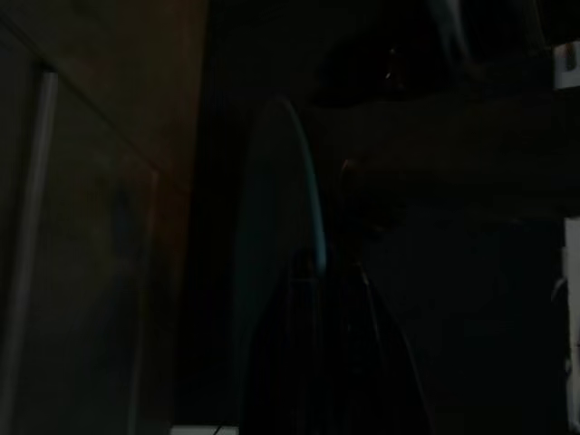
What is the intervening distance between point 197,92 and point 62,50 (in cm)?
49.3

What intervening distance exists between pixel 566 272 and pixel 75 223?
2.914 feet

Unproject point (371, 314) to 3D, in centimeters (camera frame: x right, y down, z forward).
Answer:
(1.7, 2.1, 7.7)

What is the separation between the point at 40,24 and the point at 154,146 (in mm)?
268

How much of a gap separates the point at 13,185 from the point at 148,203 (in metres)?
0.269

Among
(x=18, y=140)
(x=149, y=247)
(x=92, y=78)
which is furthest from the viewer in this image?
(x=149, y=247)

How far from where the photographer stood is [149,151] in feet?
1.558

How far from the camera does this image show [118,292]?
39.5 cm

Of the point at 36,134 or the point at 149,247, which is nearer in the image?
the point at 36,134

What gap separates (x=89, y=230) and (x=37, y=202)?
83 millimetres

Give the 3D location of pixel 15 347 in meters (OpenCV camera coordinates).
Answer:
(-0.171, 0.082, 0.221)

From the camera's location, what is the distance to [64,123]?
0.876 feet

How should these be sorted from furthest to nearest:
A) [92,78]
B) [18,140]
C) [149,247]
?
[149,247] > [92,78] > [18,140]

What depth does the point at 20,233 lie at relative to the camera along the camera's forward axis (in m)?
0.223

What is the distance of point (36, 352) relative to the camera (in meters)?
0.243

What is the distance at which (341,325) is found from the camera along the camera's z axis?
7.5cm

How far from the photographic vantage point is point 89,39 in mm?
300

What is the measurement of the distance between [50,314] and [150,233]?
9.75 inches

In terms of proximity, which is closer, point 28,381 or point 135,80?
point 28,381

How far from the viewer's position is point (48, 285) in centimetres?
25.4

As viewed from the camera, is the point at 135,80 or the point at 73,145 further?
the point at 135,80

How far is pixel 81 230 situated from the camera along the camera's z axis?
30.1cm

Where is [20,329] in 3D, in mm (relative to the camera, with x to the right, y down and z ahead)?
(-172, 72, 226)
